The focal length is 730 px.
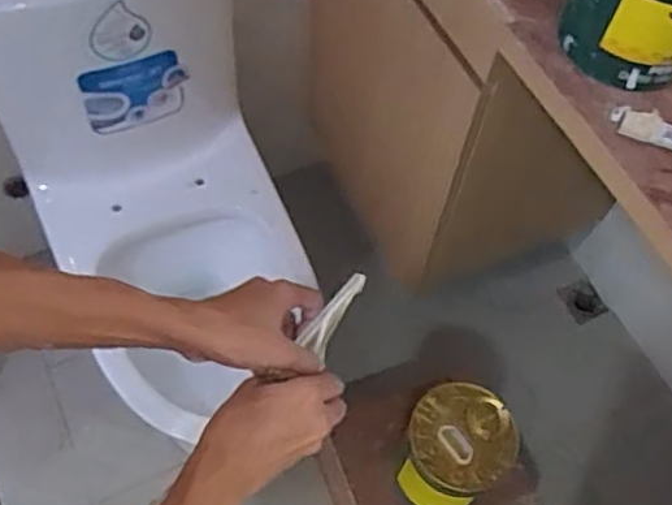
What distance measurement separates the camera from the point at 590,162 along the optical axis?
807 millimetres

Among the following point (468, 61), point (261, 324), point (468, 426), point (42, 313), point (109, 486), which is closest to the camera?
point (42, 313)

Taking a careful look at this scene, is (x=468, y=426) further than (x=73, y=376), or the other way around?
(x=73, y=376)

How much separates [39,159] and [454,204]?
0.895 m

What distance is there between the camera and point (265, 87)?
62.29 inches

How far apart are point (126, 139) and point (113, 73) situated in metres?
0.157

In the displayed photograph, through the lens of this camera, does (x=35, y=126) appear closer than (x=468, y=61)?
No

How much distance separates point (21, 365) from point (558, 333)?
1081 mm

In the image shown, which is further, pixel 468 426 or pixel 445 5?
pixel 468 426

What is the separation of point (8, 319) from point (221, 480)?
17.3 centimetres

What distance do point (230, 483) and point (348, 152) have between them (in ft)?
3.692

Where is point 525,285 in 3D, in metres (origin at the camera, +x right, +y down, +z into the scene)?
(0.415, 0.073, 1.586)

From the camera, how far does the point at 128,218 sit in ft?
4.122

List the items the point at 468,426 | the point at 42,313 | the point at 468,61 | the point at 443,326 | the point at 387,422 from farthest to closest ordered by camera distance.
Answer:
the point at 443,326 → the point at 387,422 → the point at 468,426 → the point at 468,61 → the point at 42,313

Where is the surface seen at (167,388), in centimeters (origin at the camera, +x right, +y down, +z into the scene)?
(-26.3, 21.3, 116.8)

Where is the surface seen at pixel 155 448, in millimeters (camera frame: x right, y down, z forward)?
(-338, 367, 1403)

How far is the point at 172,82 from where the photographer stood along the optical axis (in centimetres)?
115.2

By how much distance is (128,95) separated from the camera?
111.8 cm

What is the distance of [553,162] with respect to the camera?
1.604 metres

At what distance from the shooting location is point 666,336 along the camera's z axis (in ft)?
5.241

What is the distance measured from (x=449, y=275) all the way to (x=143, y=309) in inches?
46.06

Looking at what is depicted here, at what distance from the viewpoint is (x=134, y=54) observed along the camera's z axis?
1.066 metres

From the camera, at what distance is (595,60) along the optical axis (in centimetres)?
79.5
